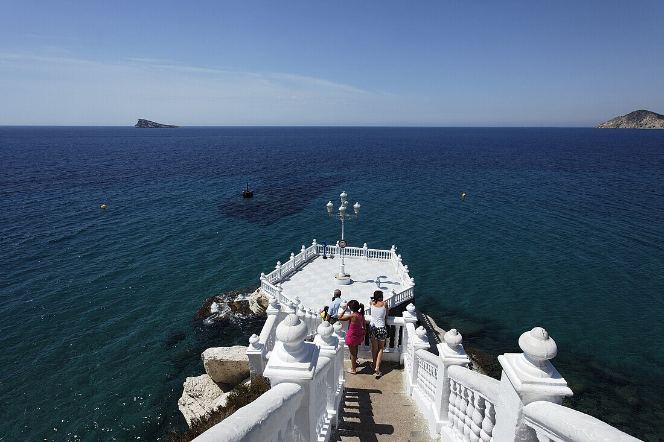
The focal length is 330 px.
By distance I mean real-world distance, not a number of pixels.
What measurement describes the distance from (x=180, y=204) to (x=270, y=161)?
4145 cm

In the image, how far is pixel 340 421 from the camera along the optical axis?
6230 mm

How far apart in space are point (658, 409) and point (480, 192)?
115ft

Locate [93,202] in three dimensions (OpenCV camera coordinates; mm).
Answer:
(-27202, -2132, 37219)

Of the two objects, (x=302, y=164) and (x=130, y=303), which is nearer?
(x=130, y=303)

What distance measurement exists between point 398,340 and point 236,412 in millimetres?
7833

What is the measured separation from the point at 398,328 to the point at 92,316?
17.4 m

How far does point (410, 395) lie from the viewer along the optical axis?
7.51 metres

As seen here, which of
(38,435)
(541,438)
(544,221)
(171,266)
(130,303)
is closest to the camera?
(541,438)

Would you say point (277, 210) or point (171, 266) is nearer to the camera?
point (171, 266)

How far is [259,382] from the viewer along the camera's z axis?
22.0 feet

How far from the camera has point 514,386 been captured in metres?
2.88

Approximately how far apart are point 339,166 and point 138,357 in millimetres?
57864

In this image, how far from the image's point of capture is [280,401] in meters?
2.84

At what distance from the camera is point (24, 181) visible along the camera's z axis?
4688cm

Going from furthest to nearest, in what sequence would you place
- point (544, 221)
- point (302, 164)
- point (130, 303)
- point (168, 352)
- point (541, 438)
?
point (302, 164)
point (544, 221)
point (130, 303)
point (168, 352)
point (541, 438)

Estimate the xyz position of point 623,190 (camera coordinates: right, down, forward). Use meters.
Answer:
(39.29, -4.06, 43.97)

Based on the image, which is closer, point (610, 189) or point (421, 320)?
point (421, 320)

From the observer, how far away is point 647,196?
40.5 m

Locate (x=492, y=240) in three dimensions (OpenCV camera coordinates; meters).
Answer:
(13.88, 1.73, 28.30)

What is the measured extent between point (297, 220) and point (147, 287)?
51.5ft

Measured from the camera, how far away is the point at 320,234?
2981cm

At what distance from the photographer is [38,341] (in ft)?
52.6
